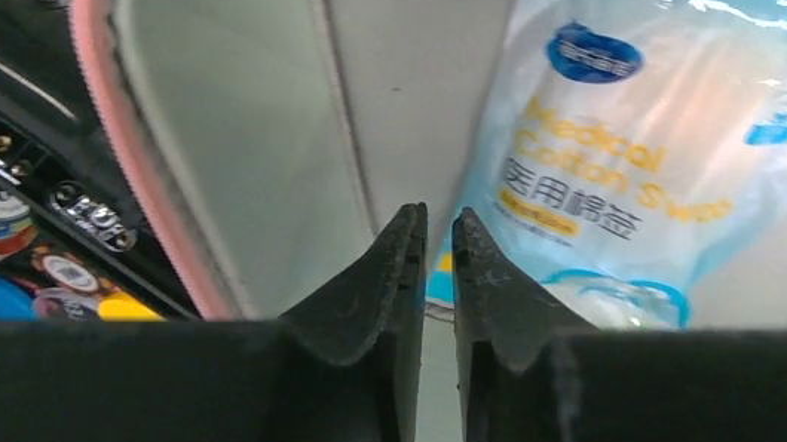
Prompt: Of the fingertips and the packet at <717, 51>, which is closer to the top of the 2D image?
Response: the packet at <717, 51>

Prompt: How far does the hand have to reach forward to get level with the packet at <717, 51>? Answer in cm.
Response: 3.5 cm

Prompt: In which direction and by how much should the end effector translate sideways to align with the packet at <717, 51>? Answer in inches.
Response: 2.7 in to the right

